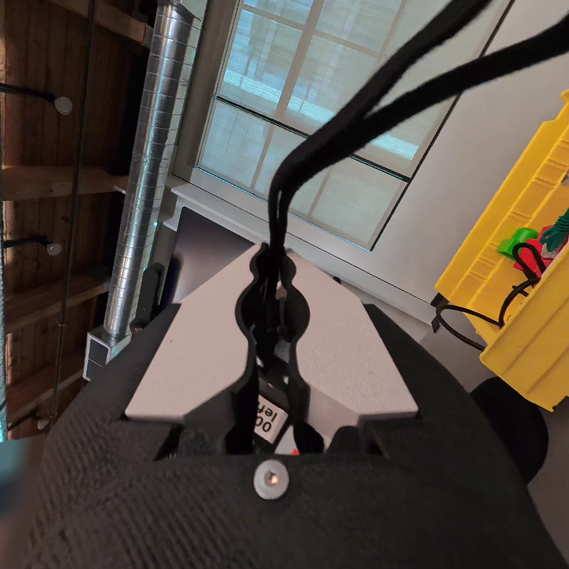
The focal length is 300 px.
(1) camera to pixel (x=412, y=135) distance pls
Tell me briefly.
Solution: 2.48 metres from the camera.
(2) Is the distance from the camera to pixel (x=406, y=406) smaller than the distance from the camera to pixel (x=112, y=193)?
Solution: Yes
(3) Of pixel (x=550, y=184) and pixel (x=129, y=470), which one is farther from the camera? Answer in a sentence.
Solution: That's pixel (x=550, y=184).
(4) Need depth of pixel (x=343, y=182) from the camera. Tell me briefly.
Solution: Depth: 2.78 metres.
